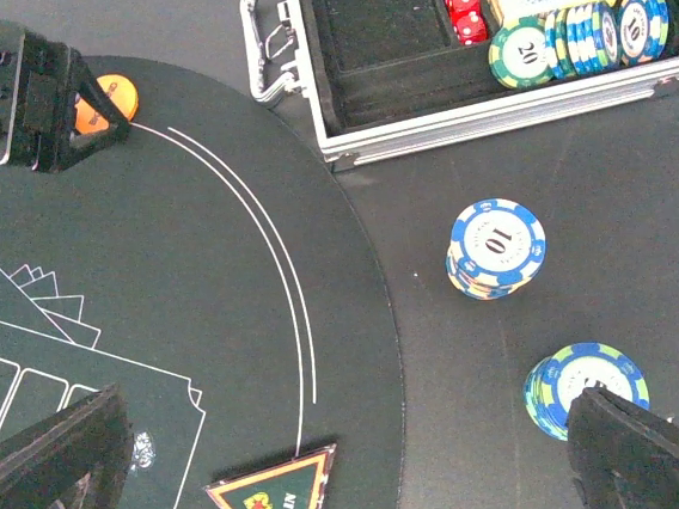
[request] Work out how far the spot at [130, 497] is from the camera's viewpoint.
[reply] Roughly 9.5 inches.
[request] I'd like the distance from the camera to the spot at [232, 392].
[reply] Roughly 9.9 inches.
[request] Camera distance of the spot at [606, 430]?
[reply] Roughly 3.2 inches.
